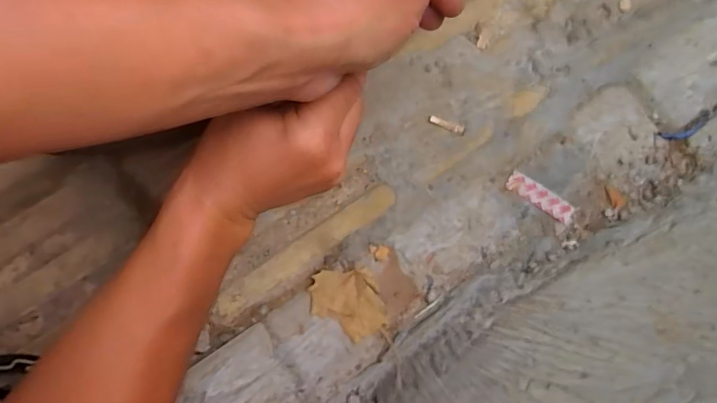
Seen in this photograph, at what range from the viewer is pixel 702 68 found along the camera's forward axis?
55.1 cm

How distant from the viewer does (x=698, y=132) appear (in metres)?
0.533

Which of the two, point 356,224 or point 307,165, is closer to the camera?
point 307,165

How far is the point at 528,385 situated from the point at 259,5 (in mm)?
405

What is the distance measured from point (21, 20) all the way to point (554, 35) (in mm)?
544

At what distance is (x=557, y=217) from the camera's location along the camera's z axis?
0.519 m

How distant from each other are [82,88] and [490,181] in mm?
433

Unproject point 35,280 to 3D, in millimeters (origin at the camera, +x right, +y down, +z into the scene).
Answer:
(-337, 82, 491)

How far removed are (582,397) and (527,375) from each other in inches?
1.97

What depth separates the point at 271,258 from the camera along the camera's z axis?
1.639 feet

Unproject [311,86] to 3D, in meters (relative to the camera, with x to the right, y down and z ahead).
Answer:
(-0.021, -0.051, 0.207)

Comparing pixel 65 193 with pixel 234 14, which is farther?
pixel 65 193

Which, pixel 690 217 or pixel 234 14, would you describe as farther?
pixel 690 217

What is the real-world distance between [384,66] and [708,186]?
14.89 inches

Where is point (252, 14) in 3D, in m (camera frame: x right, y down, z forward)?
(-0.038, -0.068, 0.170)

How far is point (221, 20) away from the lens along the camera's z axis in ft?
0.549

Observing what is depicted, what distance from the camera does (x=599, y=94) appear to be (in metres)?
0.541

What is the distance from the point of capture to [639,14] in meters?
0.554

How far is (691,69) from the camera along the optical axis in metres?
0.551

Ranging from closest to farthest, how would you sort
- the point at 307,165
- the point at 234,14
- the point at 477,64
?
the point at 234,14
the point at 307,165
the point at 477,64

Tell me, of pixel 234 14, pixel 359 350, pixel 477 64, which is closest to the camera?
pixel 234 14

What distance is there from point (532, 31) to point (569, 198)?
20.0 centimetres

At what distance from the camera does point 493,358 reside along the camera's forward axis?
0.448 metres
